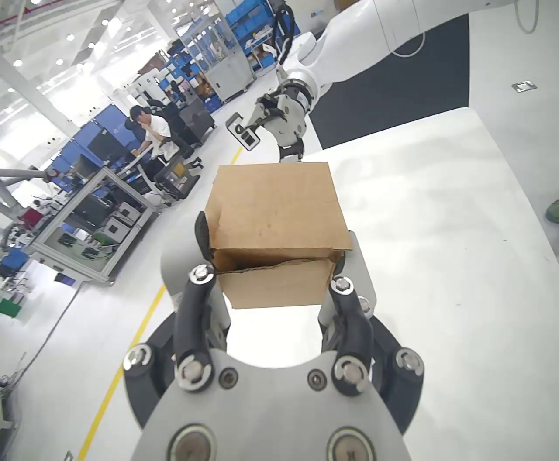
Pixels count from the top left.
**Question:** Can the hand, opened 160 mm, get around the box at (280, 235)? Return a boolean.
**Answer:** true

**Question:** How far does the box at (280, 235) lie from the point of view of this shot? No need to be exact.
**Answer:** roughly 0.11 m

